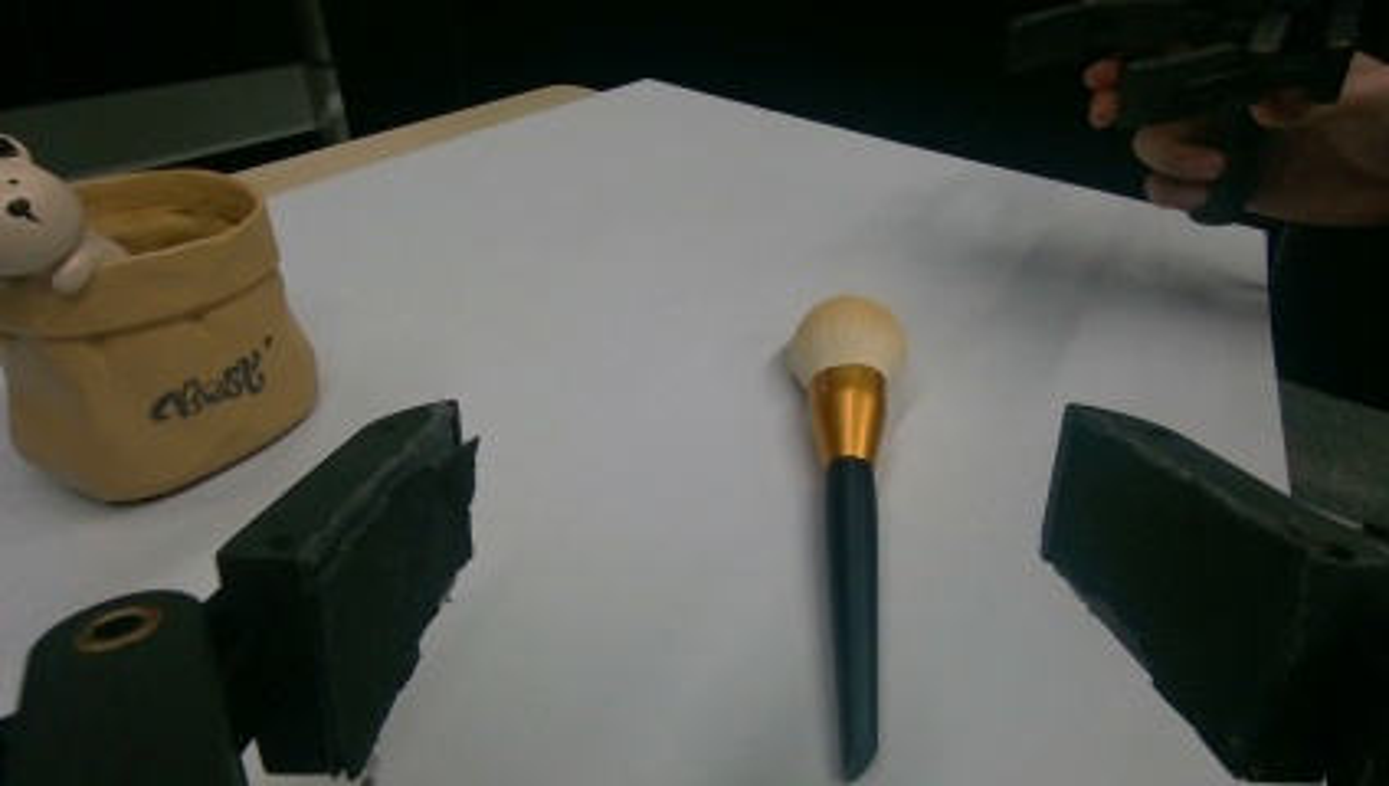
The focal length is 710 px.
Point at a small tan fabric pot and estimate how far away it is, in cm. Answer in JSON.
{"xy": [152, 329], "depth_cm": 19.6}
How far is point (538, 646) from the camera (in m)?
0.197
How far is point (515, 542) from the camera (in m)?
0.224
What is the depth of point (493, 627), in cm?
19.9
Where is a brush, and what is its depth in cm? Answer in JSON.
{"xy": [850, 492], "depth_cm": 22.7}
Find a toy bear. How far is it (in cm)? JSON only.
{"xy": [37, 207], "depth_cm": 16.6}
